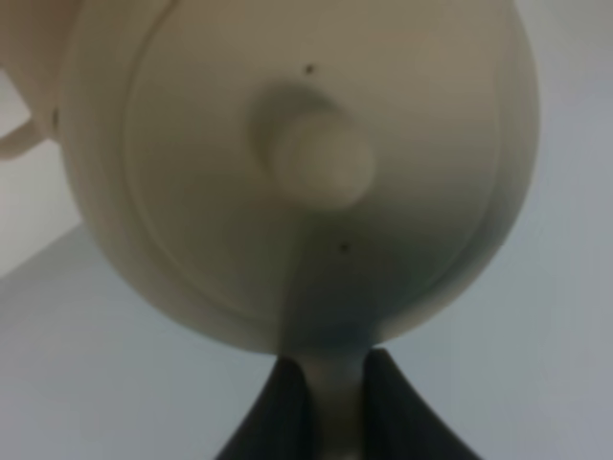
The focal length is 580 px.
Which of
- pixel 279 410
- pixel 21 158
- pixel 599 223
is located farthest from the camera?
pixel 599 223

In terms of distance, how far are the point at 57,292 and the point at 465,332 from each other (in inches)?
10.36

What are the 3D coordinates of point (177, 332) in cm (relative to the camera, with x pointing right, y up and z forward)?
(-8.3, -6.5, 38.0)

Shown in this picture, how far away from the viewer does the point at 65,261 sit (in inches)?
14.95

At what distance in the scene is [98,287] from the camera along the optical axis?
0.38m

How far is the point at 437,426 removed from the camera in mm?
87

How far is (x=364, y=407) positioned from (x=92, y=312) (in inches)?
12.49

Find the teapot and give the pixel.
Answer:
(298, 163)

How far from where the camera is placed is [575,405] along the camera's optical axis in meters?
0.34

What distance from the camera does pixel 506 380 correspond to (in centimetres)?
35.2

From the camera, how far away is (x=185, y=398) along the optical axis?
0.38m

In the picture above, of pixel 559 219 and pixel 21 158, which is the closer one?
pixel 21 158

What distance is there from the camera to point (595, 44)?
33.2cm

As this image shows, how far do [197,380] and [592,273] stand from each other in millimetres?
253

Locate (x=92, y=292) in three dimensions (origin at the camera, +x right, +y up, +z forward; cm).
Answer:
(-14.0, -3.9, 38.3)

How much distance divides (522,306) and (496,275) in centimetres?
2.4

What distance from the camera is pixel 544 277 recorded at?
1.133 feet
